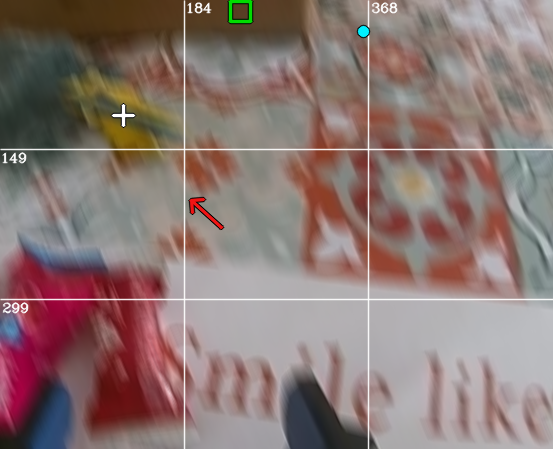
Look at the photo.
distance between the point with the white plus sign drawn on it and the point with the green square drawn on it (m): 0.107
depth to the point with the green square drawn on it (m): 0.249
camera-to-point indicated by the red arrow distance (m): 0.195
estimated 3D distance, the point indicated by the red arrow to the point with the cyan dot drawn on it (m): 0.171
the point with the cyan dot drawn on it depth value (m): 0.281
